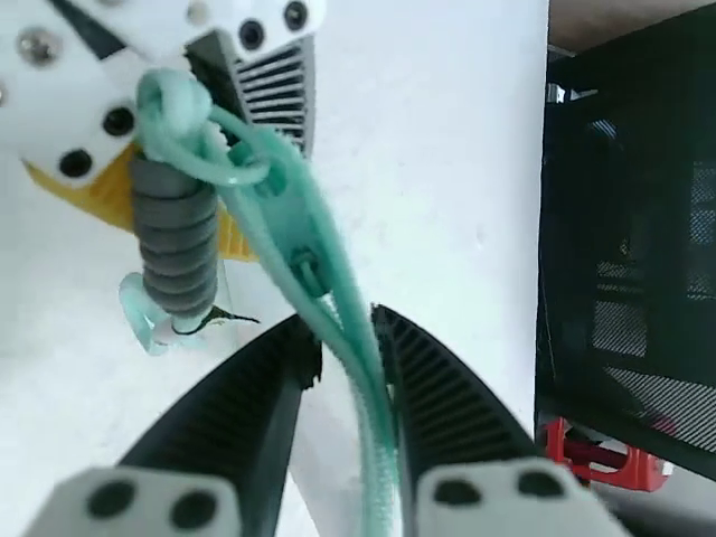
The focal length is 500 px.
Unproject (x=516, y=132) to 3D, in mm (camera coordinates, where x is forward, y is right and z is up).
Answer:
(520, 152, 140)

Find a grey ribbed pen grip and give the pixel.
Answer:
[175,239]

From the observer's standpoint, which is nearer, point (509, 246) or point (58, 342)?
point (58, 342)

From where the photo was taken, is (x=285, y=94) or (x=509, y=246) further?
(x=509, y=246)

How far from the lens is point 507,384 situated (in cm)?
50.5

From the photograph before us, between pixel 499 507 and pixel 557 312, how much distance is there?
0.63 metres

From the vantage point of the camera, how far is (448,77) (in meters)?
0.44

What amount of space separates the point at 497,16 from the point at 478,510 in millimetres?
518

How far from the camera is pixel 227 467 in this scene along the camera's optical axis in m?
0.08

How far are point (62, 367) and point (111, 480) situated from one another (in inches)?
7.80

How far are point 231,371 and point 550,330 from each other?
626 mm

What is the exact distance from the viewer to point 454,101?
44.9cm

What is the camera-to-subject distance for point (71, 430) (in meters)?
0.24

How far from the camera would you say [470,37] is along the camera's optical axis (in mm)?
464

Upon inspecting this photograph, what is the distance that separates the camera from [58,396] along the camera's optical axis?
23.7 cm

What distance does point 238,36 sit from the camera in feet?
0.34

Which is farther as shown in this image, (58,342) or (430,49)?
(430,49)

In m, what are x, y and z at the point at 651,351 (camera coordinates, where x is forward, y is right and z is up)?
(0.553, 0.309, -0.091)
